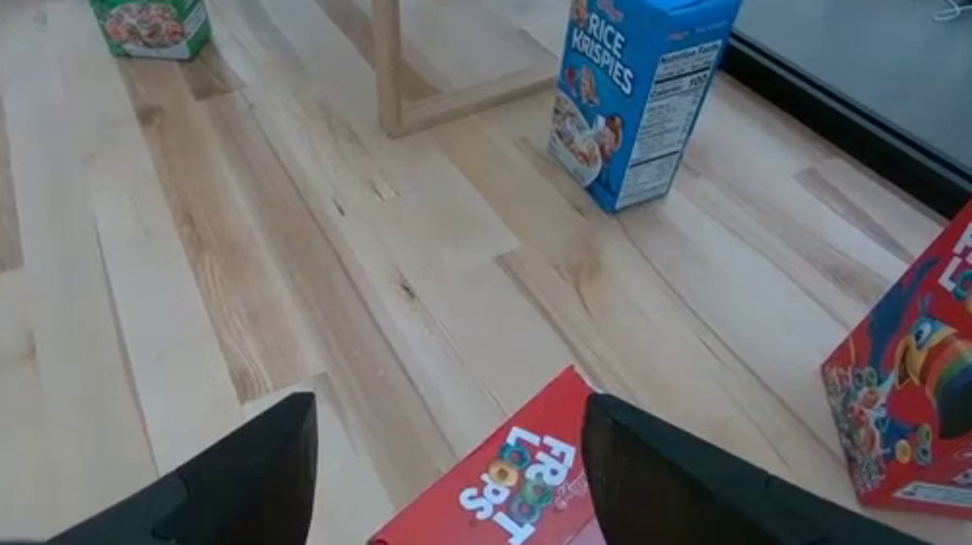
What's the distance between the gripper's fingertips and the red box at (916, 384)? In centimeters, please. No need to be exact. Around 23 centimeters
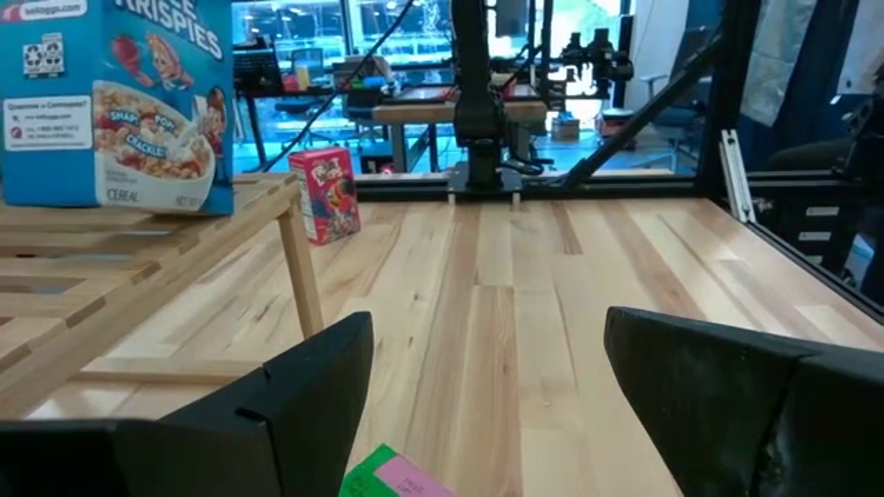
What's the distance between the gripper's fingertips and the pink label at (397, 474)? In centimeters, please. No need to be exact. Around 7 centimeters
